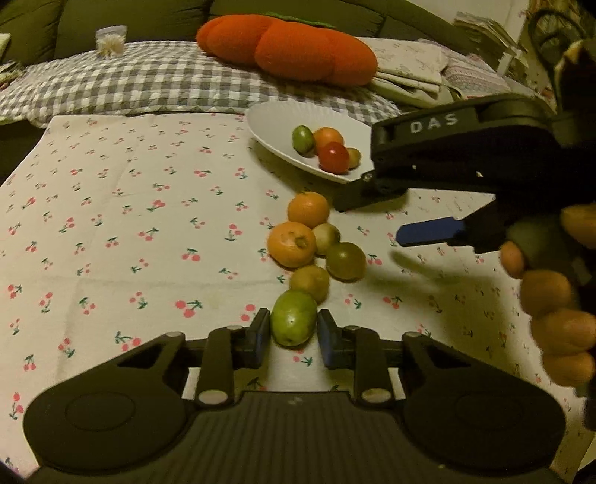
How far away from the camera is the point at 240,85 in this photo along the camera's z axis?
374 millimetres

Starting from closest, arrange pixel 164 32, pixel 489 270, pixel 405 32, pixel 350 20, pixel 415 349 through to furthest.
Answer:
pixel 415 349 < pixel 489 270 < pixel 164 32 < pixel 350 20 < pixel 405 32

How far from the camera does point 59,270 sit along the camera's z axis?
15.3cm

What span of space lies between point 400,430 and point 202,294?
0.16m

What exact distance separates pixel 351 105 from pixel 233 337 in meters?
0.46

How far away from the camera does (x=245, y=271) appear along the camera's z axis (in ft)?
0.65

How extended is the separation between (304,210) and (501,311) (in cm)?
23.1

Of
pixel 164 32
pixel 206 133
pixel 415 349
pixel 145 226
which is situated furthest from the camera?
pixel 164 32

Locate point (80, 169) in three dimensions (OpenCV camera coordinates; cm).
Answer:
(-23.9, -9.0, 23.2)

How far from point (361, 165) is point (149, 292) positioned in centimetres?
28.6

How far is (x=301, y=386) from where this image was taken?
0.490 ft

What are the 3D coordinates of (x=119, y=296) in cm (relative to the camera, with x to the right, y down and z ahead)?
(-11.8, 3.1, 15.8)

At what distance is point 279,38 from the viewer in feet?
1.11

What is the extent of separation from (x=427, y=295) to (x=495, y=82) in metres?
0.82

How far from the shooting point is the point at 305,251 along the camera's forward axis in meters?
0.20

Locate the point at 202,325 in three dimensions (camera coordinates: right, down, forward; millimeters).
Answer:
(-58, 47, 163)

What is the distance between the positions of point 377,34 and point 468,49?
1.658 ft

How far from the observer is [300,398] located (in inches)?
2.39

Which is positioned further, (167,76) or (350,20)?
(350,20)

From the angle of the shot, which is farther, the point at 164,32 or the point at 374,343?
the point at 164,32

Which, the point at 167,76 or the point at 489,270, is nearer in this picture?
the point at 489,270

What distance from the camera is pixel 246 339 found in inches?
4.26

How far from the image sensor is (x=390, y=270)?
232 mm
